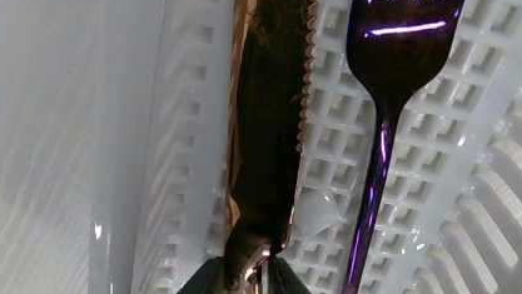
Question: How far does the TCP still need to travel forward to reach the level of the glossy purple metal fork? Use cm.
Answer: 2 centimetres

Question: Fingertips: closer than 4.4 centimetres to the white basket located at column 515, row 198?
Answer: Nope

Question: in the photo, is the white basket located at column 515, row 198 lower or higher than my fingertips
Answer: Higher

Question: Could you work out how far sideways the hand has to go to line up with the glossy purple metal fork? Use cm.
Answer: Right: 4 centimetres

